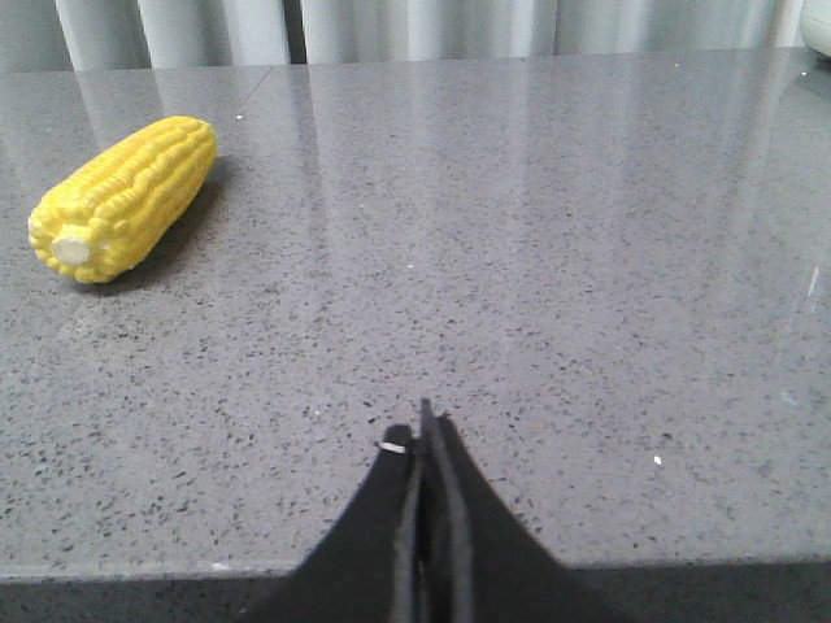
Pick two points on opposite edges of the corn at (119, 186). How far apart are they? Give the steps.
Actual span: about 5.0 cm
Endpoints: (98, 156), (158, 239)
Span in the image = sqrt((158 - 98)^2 + (239 - 156)^2) = 102 px
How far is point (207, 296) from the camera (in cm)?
28.8
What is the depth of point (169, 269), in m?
0.31
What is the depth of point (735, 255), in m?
0.31
